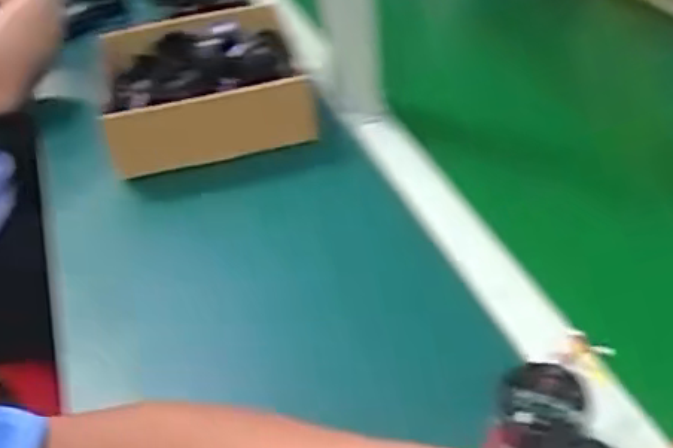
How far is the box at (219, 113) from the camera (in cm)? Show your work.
Opposite edges: (100, 118), (308, 77)
True span ~ 21.6 cm
Span in pixels = sqrt((308 - 100)**2 + (118 - 77)**2) = 212 px
Focal length ~ 830 px
Depth = focal length * true span / span in pixels = 830 * 21.6 / 212 = 84.6 cm
